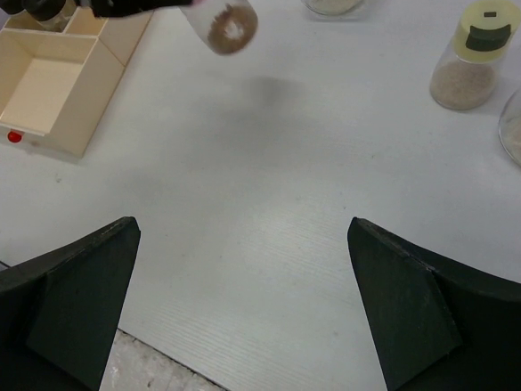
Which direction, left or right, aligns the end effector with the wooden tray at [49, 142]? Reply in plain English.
To reach the wooden tray, the hand has to go left.
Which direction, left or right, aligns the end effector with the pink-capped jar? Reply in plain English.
To reach the pink-capped jar, the hand has to go left.
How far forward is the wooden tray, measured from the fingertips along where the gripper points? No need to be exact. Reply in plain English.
In the pointing direction, the distance still to close between the jaws and the wooden tray is 0.28m.
